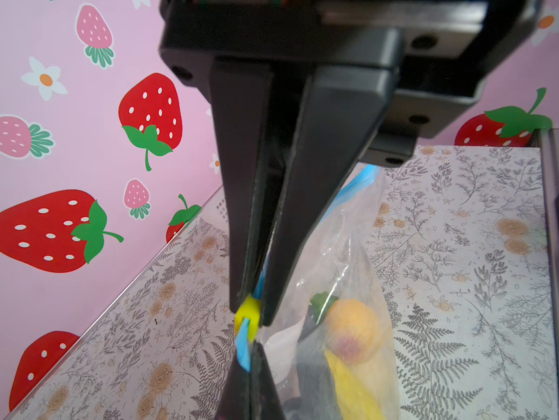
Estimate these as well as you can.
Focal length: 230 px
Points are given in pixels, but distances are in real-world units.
How far from point column 444, row 377 is point column 125, row 172? around 68.9 centimetres
Need the camera-distance difference: point column 436, row 203 minus point column 146, row 404. around 17.0 centimetres
distance point column 436, row 203 and point column 244, row 237 around 55.3 centimetres
Which is closest to the camera between point column 444, row 377 and point column 244, row 237? point column 244, row 237
Let me know whether point column 125, row 172 is farther from the camera than 80 centimetres. Return a boolean. false
Give me the range from the camera to point column 385, row 149. around 10.4 centimetres
